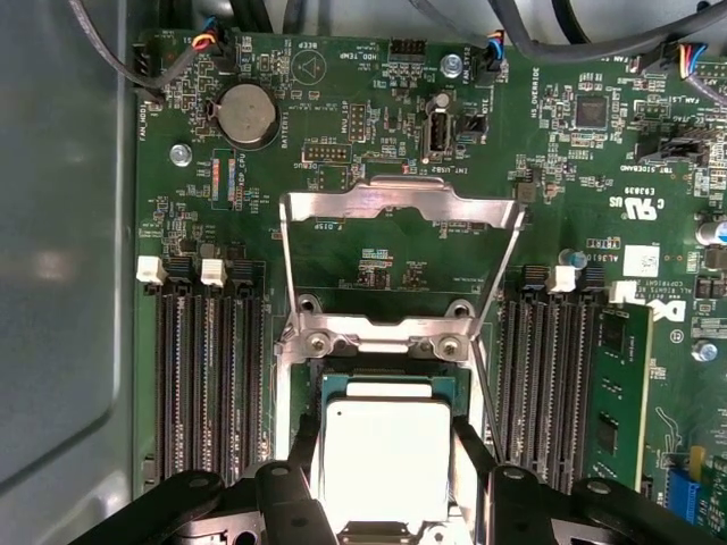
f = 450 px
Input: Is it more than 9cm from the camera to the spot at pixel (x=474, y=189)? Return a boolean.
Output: True
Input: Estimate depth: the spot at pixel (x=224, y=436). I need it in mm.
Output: It's 164mm away.
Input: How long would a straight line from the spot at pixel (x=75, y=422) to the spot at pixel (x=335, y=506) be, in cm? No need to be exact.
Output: Around 9cm.
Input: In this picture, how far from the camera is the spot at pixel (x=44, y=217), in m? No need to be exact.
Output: About 0.12m from the camera.
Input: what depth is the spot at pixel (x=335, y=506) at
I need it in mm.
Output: That's 150mm.
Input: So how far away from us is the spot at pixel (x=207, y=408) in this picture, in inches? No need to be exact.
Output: Depth: 6in.
